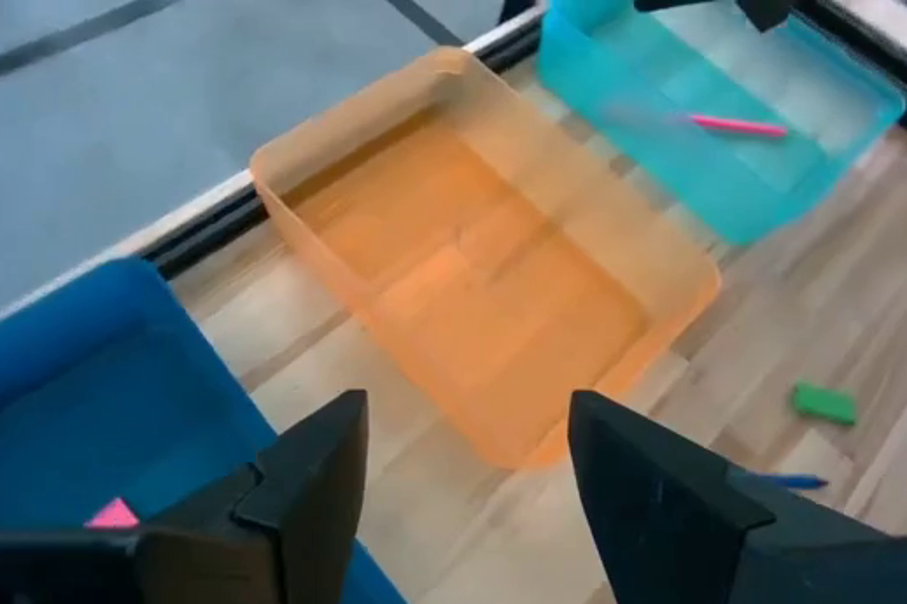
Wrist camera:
Q: On the screen, to get to the orange bin at (506, 263), which vertical direction does the pink eraser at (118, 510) need to take?
A: Up.
Q: are my fingertips left of the pink eraser? (yes/no)
A: No.
Q: Horizontally, relative to the orange bin at (506, 263), is the pink eraser left or right in the picture?
A: Left.
Q: If the gripper moves 30 centimetres straight forward, do its fingertips undershoot the position level with the pink eraser? (yes/no)
A: No.
Q: Would a 75 centimetres advance along the gripper axis move the fingertips beyond the level of the orange bin at (506, 263)? (yes/no)
A: Yes.
